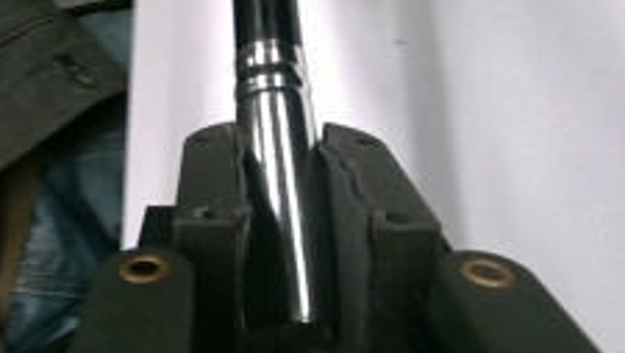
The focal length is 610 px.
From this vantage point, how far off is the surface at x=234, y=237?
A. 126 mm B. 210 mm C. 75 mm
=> C.
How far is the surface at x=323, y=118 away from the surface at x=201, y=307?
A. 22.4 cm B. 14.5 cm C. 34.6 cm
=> B.
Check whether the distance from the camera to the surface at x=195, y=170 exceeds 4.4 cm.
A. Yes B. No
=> A.
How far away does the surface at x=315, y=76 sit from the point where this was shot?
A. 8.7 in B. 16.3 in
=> A.
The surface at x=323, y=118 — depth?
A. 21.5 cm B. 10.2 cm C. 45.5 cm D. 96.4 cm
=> A.
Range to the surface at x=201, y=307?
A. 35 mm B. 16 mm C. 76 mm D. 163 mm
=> C.
